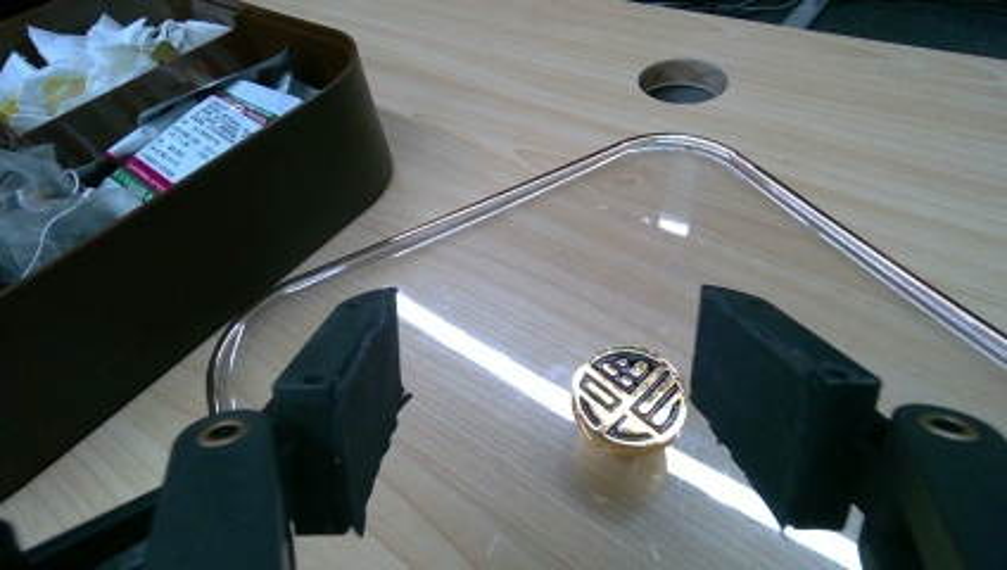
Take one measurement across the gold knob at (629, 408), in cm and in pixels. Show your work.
Real span ≈ 3.1 cm
Edges: (629, 347), (629, 452)
Span in the image = 452 - 347 = 105 px
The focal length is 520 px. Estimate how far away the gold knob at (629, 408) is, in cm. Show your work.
Distance = focal length × real span / span in the image = 520 × 3.1 / 105 = 15.4 cm
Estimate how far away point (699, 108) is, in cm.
28.3
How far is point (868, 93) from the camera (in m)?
0.27
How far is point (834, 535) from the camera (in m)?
0.14
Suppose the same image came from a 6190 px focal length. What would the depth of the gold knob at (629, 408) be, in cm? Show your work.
Distance = focal length × real span / span in the image = 6190 × 3.1 / 105 = 182.8 cm
